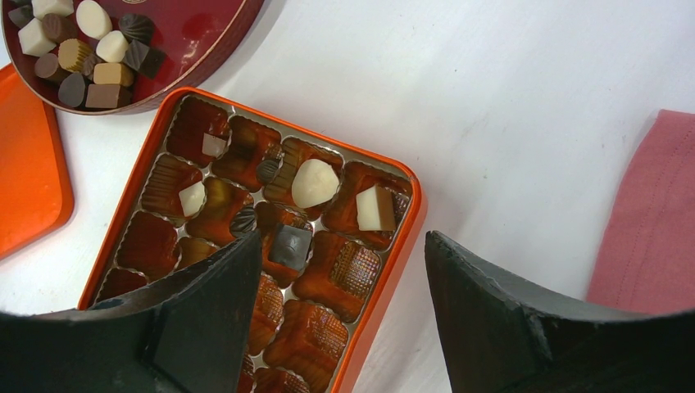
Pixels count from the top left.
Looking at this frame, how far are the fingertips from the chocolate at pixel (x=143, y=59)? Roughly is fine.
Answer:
26 cm
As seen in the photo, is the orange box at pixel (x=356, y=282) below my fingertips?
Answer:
Yes
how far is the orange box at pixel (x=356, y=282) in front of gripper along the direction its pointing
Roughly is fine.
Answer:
2 cm
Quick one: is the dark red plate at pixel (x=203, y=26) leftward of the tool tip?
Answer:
Yes
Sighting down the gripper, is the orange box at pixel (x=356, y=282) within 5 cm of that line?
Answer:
No
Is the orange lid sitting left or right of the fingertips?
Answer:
Left
